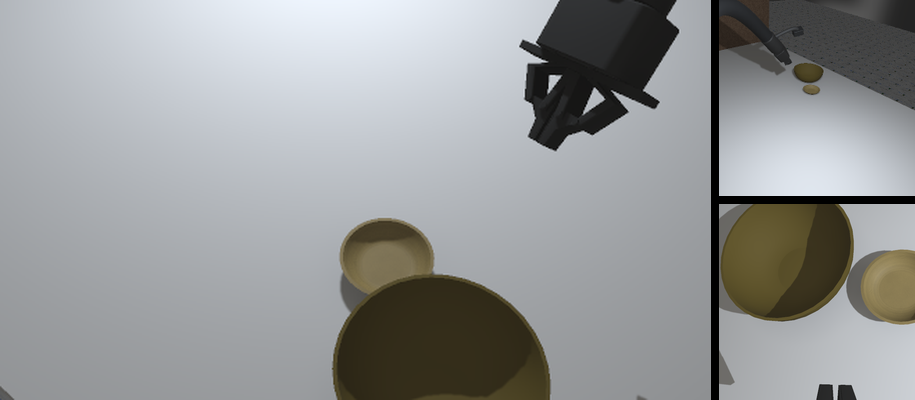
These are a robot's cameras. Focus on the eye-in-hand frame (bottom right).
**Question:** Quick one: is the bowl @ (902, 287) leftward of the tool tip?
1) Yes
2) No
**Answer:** 2

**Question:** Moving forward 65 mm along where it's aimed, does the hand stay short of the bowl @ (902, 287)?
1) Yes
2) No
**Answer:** 1

